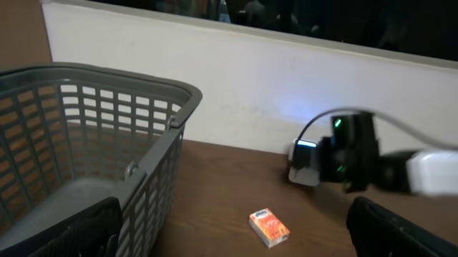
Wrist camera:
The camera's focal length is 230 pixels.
Q: Describe the move, relative to the hand, that would put the fingertips at the orange packet. (Unit: m)
A: right 0.078; down 0.325; forward 0.276
Q: Need the left-right offset of the basket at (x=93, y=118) wrt the fingertips. (Unit: m)
A: left 0.268
Q: Along the approach direction, how far is the basket past the fingertips (m)?
A: 0.341
